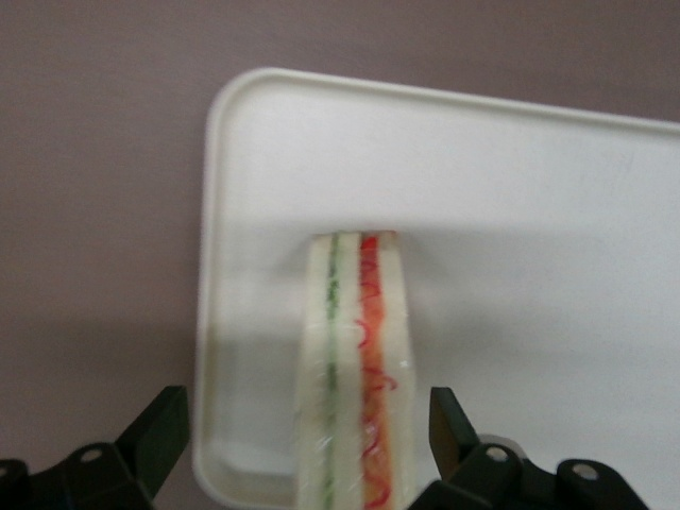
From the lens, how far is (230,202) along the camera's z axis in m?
0.233

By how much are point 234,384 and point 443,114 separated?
7.98 inches

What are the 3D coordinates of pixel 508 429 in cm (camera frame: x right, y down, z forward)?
(10.8, 11.1, 26.8)

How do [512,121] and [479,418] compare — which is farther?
[479,418]

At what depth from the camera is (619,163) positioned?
9.11 inches

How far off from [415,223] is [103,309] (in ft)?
0.641

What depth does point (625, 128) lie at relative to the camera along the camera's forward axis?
227 mm

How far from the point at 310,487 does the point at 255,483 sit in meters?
0.128

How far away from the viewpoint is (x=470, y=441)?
11.4cm

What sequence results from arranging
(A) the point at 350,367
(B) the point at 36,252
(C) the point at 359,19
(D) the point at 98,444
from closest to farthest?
(D) the point at 98,444, (A) the point at 350,367, (C) the point at 359,19, (B) the point at 36,252

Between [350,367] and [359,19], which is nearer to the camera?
[350,367]

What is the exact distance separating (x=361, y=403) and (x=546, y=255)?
146 mm

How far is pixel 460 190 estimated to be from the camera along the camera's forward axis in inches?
9.19

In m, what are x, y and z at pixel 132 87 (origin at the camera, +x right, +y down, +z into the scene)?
(-0.114, -0.094, 0.221)

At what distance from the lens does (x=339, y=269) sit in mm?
214

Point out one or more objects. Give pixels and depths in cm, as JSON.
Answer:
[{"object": "sandwich", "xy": [354, 367], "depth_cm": 17.9}, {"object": "cream-white tray", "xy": [510, 181], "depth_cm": 23.3}]

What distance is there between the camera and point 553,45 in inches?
8.54

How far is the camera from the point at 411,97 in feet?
0.726
